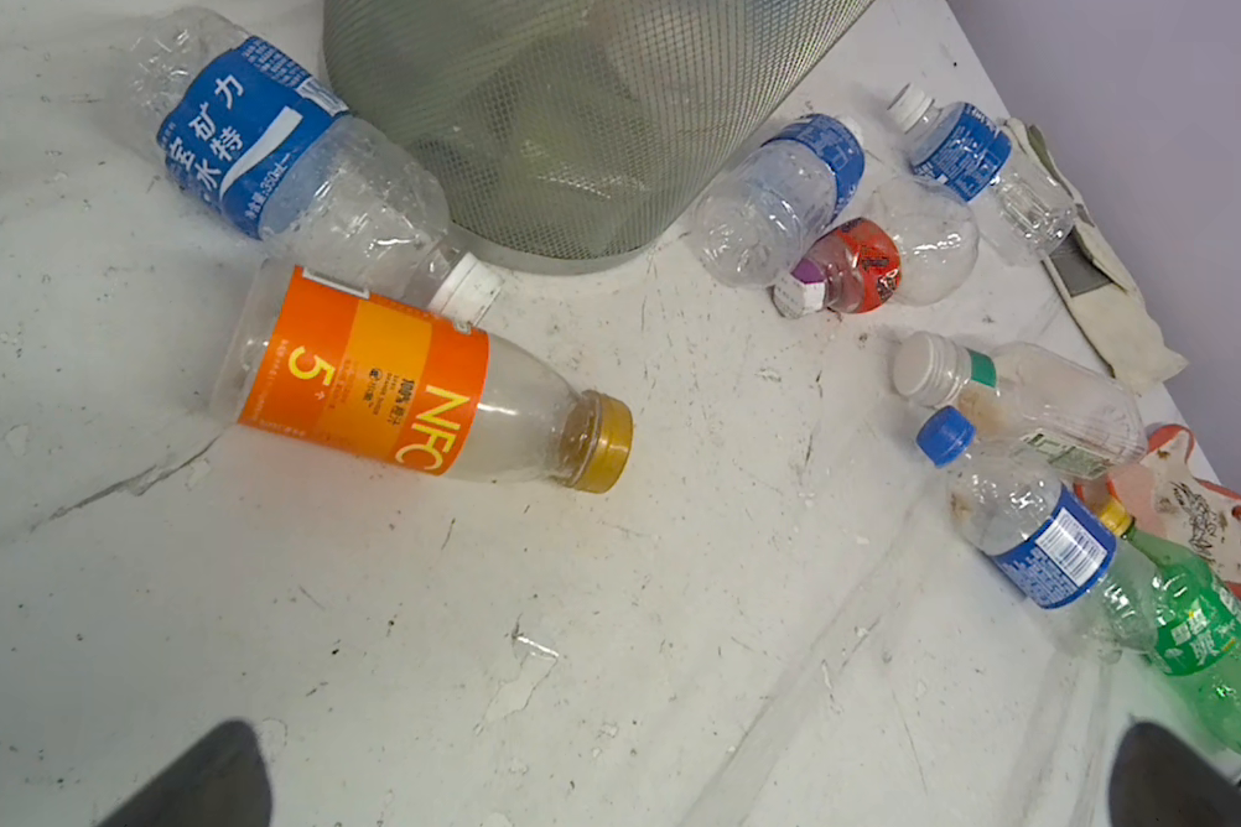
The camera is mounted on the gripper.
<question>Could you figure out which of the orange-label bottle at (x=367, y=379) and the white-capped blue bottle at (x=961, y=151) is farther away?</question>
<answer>The white-capped blue bottle.</answer>
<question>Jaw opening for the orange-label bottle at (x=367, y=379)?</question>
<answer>2.9 inches.</answer>
